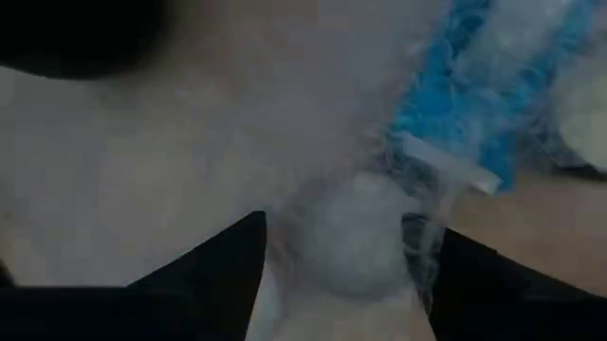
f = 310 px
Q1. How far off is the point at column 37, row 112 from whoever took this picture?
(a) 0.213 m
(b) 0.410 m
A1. a

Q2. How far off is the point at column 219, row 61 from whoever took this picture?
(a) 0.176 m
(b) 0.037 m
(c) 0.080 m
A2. a

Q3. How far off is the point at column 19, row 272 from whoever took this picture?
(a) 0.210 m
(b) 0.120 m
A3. a

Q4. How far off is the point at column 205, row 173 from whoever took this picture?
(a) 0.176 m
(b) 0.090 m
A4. a

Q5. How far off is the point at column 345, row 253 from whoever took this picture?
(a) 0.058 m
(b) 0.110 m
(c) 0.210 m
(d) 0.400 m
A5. b

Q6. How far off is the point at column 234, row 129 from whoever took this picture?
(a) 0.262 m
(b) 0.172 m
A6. b

